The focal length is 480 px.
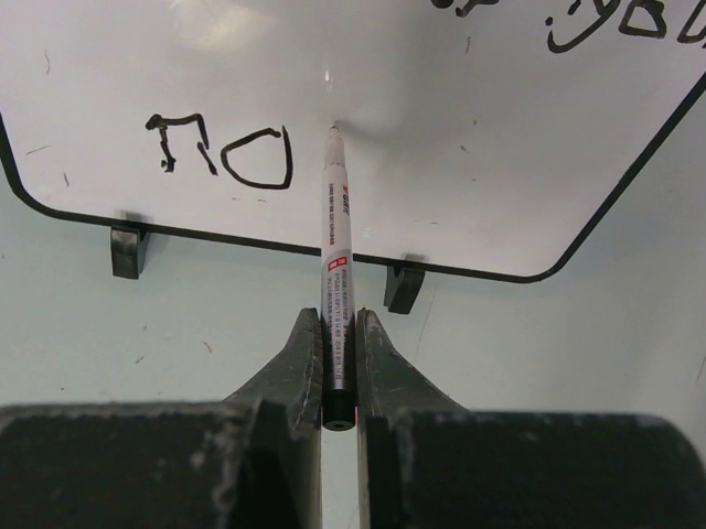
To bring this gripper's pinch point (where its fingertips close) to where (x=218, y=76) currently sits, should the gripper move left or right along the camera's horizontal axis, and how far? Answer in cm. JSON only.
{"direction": "left", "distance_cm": 5.2}

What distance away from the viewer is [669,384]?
0.33 meters

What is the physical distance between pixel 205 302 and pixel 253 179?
0.278 ft

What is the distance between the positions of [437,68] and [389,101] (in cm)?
2.4

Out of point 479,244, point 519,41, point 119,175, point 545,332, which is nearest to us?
point 519,41

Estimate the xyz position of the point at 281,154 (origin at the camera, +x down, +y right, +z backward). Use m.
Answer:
(-0.051, -0.033, -0.220)

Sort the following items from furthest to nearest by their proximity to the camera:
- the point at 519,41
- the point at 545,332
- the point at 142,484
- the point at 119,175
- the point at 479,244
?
the point at 545,332 → the point at 479,244 → the point at 119,175 → the point at 519,41 → the point at 142,484

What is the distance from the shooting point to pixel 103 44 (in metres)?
0.18

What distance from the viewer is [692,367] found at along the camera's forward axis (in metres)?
0.34

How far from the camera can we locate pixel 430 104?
21.3 centimetres

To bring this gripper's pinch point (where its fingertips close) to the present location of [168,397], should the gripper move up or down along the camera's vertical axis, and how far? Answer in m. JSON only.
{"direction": "down", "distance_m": 0.057}

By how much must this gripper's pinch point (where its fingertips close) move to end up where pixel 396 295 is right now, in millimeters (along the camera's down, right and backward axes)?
(0, 28, -126)

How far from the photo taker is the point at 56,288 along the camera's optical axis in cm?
25.5

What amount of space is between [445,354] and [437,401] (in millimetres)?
228

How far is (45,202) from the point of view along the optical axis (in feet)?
0.76

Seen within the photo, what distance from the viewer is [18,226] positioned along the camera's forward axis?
254mm

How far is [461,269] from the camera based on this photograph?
28.0 centimetres

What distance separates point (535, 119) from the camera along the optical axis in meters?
0.21

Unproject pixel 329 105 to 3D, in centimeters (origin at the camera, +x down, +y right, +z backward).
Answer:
(-7.0, -1.1, -20.8)

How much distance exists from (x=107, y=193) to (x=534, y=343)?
0.881 feet

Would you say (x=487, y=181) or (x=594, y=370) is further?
(x=594, y=370)

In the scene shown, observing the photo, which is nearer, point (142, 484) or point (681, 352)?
point (142, 484)

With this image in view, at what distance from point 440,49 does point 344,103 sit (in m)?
0.05

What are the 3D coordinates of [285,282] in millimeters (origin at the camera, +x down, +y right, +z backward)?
(11, -40, -282)

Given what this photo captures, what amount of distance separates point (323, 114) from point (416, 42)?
4.9cm

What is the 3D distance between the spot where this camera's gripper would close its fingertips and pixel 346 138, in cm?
10.5

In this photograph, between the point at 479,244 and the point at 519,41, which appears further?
the point at 479,244
